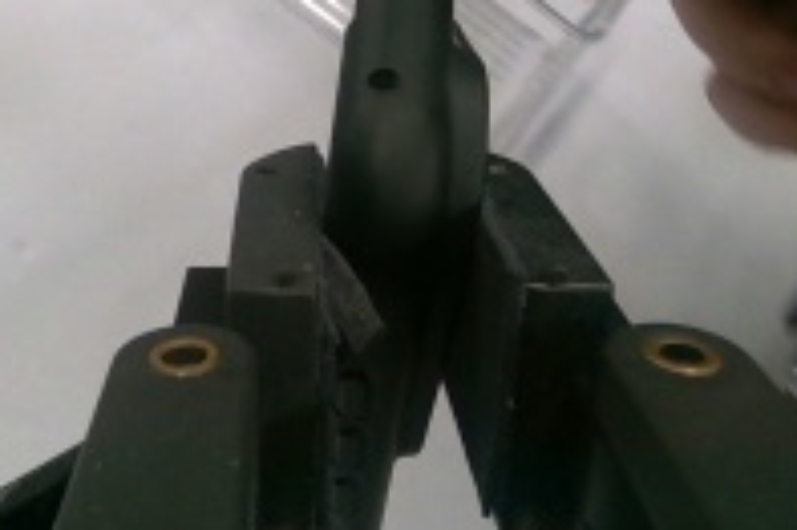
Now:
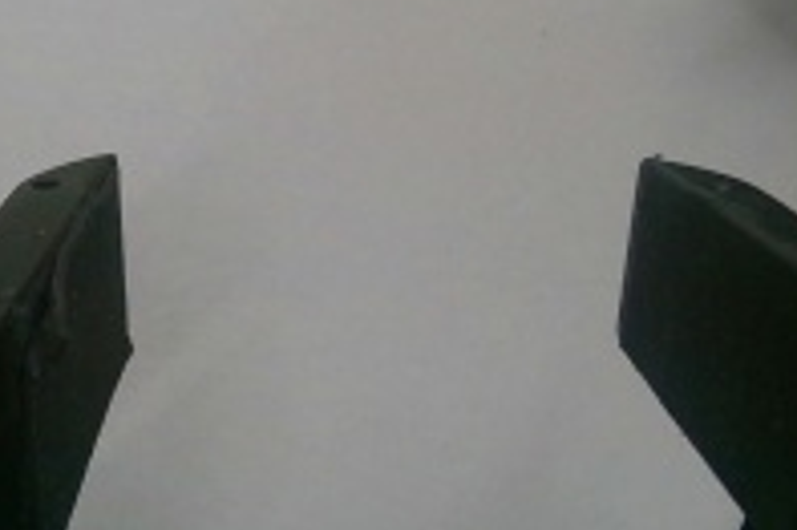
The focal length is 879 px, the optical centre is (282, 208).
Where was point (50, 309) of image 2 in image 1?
on the gripper
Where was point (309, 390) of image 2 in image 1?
out of view
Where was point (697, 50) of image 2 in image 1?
hidden
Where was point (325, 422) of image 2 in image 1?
out of view
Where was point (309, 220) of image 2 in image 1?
out of view
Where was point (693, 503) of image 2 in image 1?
out of view
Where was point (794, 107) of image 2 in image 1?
hidden
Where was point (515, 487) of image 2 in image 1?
out of view
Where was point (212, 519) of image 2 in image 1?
out of view
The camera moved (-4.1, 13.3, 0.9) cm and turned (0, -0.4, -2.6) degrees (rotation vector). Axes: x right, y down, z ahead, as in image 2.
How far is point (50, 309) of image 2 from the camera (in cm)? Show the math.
Same point in image 1: it moves with the camera, so can't triangulate
Depth by eye ≈ 7.7 cm
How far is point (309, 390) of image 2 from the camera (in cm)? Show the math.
Same point in image 1: out of view, so can't triangulate
Depth by eye ≈ 17.9 cm
